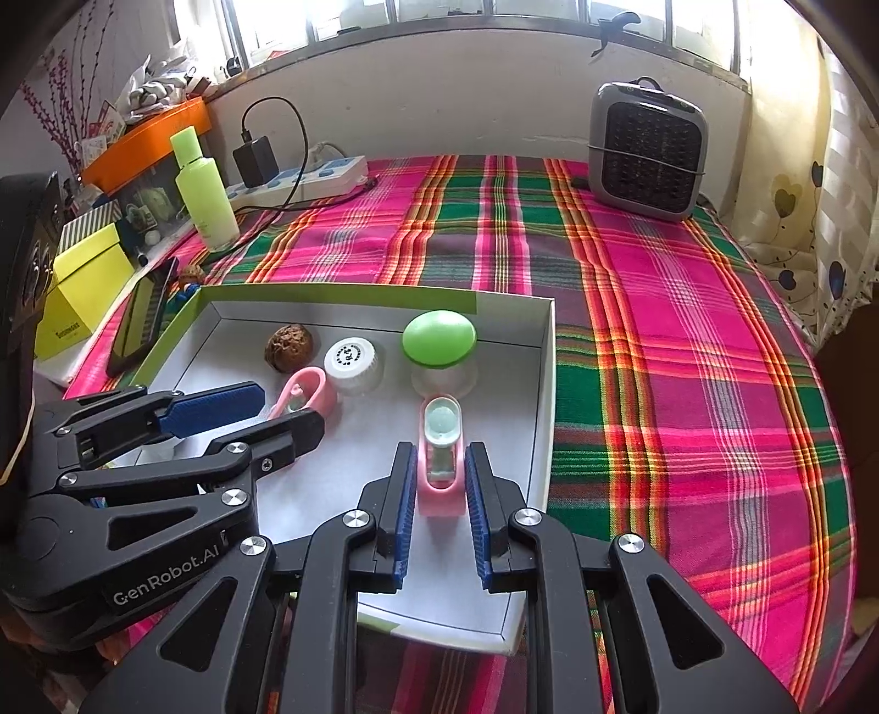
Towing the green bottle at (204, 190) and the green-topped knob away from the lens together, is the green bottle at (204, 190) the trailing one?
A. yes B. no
B
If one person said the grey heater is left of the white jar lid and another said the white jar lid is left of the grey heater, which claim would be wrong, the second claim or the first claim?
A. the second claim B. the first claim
B
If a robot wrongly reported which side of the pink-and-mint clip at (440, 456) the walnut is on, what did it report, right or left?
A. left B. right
B
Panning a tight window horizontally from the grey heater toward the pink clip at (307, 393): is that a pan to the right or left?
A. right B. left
B
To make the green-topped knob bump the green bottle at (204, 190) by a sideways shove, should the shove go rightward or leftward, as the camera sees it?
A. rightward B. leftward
B
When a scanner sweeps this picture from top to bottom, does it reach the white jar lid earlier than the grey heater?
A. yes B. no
B
